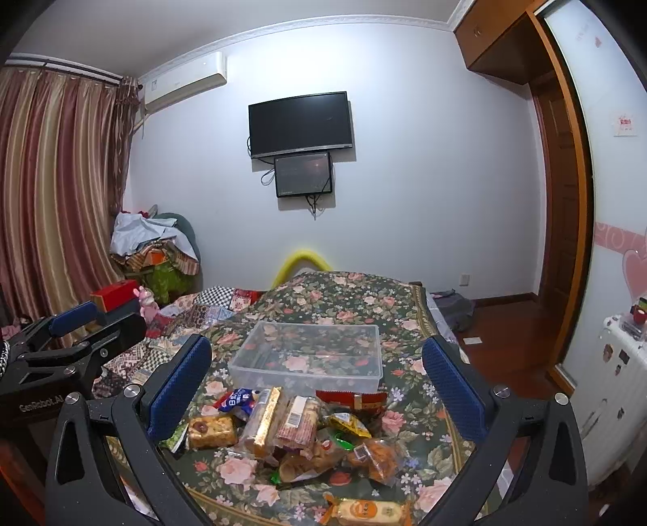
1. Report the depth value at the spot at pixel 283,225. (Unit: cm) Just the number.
182.7
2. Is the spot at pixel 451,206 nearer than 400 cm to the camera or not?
yes
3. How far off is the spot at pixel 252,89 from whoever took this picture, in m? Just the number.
1.546
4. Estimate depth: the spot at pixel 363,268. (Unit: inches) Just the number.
72.9
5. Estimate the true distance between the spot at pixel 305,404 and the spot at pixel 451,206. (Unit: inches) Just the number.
70.9
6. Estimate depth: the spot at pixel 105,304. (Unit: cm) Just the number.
92.3
